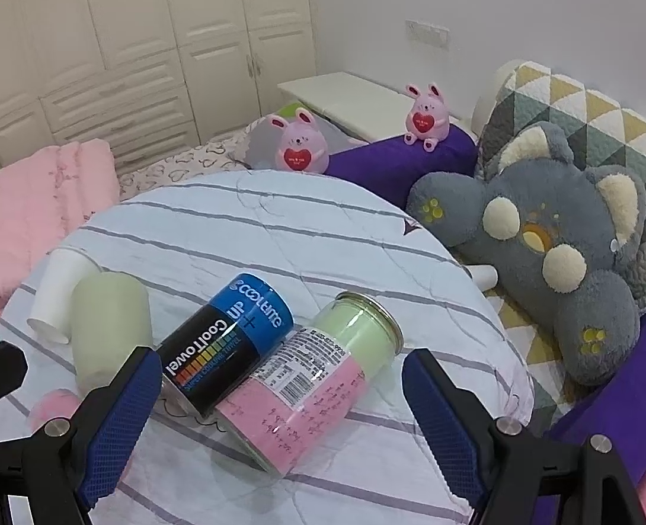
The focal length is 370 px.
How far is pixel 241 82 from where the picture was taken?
187.3 cm

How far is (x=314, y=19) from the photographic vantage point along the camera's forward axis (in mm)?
1770

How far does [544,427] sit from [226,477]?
1.912 ft

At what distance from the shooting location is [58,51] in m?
1.241

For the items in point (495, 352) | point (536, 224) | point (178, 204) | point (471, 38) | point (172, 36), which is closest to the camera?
point (495, 352)

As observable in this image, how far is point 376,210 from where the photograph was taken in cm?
45.0

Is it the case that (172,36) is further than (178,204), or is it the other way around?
(172,36)

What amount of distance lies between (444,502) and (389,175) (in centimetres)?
71.7

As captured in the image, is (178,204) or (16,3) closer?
(178,204)

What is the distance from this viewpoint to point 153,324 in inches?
13.04

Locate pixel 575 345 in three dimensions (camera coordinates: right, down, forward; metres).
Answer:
(0.475, 0.153, 0.549)

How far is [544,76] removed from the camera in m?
0.741

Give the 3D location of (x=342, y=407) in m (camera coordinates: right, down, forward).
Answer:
(0.015, 0.096, 0.228)

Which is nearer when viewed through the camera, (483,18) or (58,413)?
(58,413)

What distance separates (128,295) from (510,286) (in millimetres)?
730

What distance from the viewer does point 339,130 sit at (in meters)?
1.260

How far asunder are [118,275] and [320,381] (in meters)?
0.205

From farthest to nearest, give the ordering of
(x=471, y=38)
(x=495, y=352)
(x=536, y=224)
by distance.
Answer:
(x=471, y=38)
(x=536, y=224)
(x=495, y=352)

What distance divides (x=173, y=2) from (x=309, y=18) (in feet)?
2.595

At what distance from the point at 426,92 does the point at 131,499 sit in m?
0.951

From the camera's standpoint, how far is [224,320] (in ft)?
0.852

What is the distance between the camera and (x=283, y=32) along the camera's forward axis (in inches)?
70.51

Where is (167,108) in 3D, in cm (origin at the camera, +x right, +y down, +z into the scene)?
(-83.5, -85.3, 174.8)
